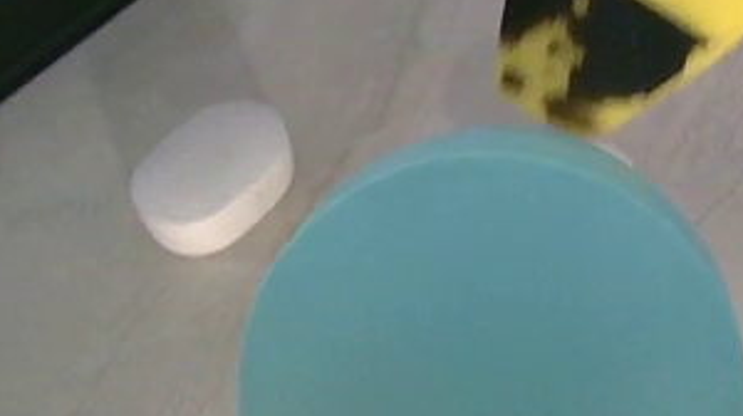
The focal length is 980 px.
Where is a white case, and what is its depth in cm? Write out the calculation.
Position in the image: (211, 182)
Edges: (149, 230), (283, 123)
Size in pixels = sqrt((283 - 149)^2 + (230 - 123)^2) = 171 px
True size: about 5.8 cm
Depth = focal length * true size / size in pixels = 980 * 5.8 / 171 = 33.2 cm
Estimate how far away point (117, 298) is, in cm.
32.9
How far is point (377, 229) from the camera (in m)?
0.070
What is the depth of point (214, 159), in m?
0.333
